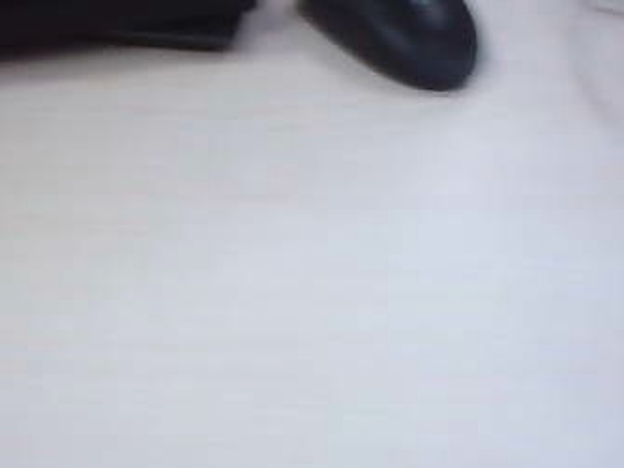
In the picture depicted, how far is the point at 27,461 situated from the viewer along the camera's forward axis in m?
0.235

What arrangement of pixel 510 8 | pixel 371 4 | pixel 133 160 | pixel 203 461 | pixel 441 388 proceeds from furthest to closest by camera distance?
pixel 510 8 > pixel 371 4 > pixel 133 160 > pixel 441 388 > pixel 203 461

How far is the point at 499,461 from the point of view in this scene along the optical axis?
0.249m

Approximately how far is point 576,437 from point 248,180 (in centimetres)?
15.4

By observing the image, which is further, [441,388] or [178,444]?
[441,388]

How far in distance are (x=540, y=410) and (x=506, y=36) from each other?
0.804 ft

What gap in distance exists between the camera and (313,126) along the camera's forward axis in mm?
371

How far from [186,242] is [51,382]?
0.075 metres

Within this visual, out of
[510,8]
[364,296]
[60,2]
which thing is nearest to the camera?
[364,296]

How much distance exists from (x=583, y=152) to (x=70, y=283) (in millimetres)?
223

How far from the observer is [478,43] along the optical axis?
1.328ft

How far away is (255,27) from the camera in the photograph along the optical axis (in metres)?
0.434

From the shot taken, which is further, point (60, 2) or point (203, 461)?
point (60, 2)

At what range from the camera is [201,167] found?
13.45 inches

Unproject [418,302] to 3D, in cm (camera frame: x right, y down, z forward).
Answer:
(3.7, 2.3, 29.4)

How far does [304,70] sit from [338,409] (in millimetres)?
199

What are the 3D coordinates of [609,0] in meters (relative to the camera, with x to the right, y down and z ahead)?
(0.165, -0.129, 0.475)

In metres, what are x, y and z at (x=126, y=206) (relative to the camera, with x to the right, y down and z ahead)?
(-0.070, -0.010, 0.319)

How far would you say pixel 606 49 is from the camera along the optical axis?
44.6 centimetres

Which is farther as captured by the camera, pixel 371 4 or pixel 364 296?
pixel 371 4

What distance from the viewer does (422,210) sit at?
13.08 inches

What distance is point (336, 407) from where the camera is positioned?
25.8 centimetres

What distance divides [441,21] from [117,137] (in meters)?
0.160
